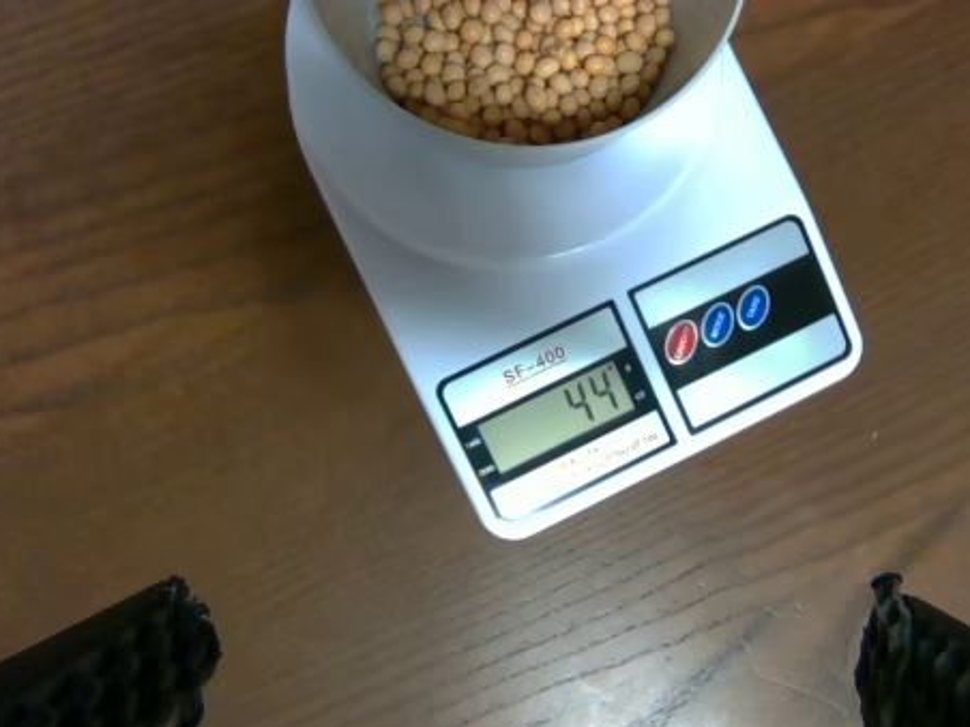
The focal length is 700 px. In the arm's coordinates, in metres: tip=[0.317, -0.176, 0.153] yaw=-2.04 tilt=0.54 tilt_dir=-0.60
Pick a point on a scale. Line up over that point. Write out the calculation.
Scale: pixel (606, 288)
Going straight down, the gripper lands at: (506, 519)
Offset right in the image ~ 0.032 m
Offset up in the image ~ 0.079 m
Image right, in the arm's axes = (cos(yaw), sin(yaw)) = (cos(-2.04), sin(-2.04)) = (-0.452, -0.892)
Image up, in the arm's axes = (-sin(yaw), cos(yaw)) = (0.892, -0.452)
Move = offset right * image right + offset up * image up = 0.032 * (-0.452, -0.892) + 0.079 * (0.892, -0.452) = (0.056, -0.064) m
Goal = tip + move = (0.317, -0.176) + (0.056, -0.064) = (0.373, -0.240) m
Distance to move = sqrt(0.056**2 + (-0.064)**2) = 0.085 m
Already lined up (within 0.02 m)? 0.085 >= 0.02, so no
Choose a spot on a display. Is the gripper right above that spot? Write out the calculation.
Display: pixel (571, 408)
Going straight down, the gripper lands at: (506, 519)
Offset right in the image ~ 0.021 m
Offset up in the image ~ 0.038 m
Image right, in the arm's axes = (cos(yaw), sin(yaw)) = (cos(-2.04), sin(-2.04)) = (-0.452, -0.892)
Image up, in the arm's axes = (-sin(yaw), cos(yaw)) = (0.892, -0.452)
Move = offset right * image right + offset up * image up = 0.021 * (-0.452, -0.892) + 0.038 * (0.892, -0.452) = (0.024, -0.036) m
Goal = tip + move = (0.317, -0.176) + (0.024, -0.036) = (0.341, -0.212) m
Distance to move = sqrt(0.024**2 + (-0.036)**2) = 0.043 m
Lined up (within 0.02 m)? 0.043 >= 0.02, so no
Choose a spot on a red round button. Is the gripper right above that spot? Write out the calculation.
Red round button: pixel (681, 339)
Going straight down, the gripper lands at: (506, 519)
Offset right in the image ~ 0.059 m
Offset up in the image ~ 0.062 m
Image right, in the arm's axes = (cos(yaw), sin(yaw)) = (cos(-2.04), sin(-2.04)) = (-0.452, -0.892)
Image up, in the arm's axes = (-sin(yaw), cos(yaw)) = (0.892, -0.452)
Move = offset right * image right + offset up * image up = 0.059 * (-0.452, -0.892) + 0.062 * (0.892, -0.452) = (0.029, -0.081) m
Goal = tip + move = (0.317, -0.176) + (0.029, -0.081) = (0.346, -0.257) m
Distance to move = sqrt(0.029**2 + (-0.081)**2) = 0.086 m
Lined up (within 0.02 m)? 0.086 >= 0.02, so no
